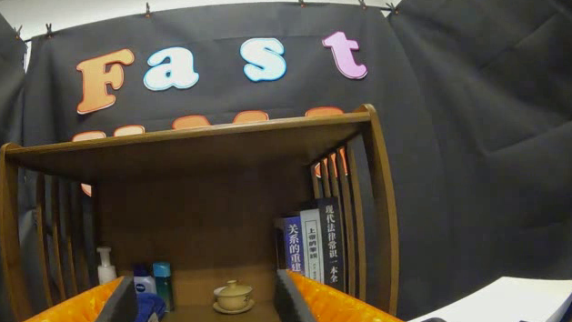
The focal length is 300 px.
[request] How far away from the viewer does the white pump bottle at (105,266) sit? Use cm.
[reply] 56.4 centimetres
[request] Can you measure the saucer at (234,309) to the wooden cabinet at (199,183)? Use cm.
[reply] 35.9 centimetres
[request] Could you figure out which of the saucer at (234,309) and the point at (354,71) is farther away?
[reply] the point at (354,71)
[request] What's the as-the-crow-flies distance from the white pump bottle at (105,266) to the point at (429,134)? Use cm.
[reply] 169.6 centimetres
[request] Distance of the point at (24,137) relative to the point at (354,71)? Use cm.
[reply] 181.5 centimetres
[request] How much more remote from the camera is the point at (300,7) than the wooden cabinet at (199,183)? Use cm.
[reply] 107.2 centimetres
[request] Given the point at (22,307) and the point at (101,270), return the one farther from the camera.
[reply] the point at (101,270)
